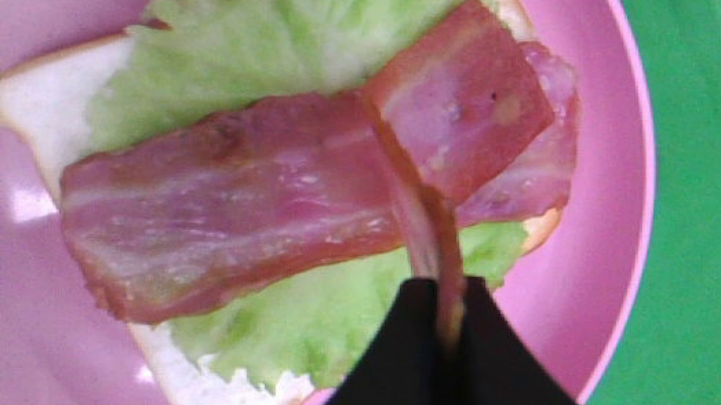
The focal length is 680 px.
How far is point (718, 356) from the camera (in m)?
0.264
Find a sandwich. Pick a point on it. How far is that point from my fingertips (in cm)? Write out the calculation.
Where the fingertips would meet: pixel (437, 325), depth ≈ 12.1 cm
Sandwich: pixel (252, 61), depth ≈ 16.2 cm
Ahead = object depth - fingertip depth = 16.2 - 12.1 = 4.1 cm
Right of the fingertips ≈ -4.4 cm
Down from the fingertips ≈ -5.2 cm
Total distance = sqrt(ahead^2 + right^2 + down^2) = sqrt(4.1^2 + (-4.4)^2 + (-5.2)^2) = 8.0 cm
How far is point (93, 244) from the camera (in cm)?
14.9
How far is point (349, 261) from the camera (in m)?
0.174
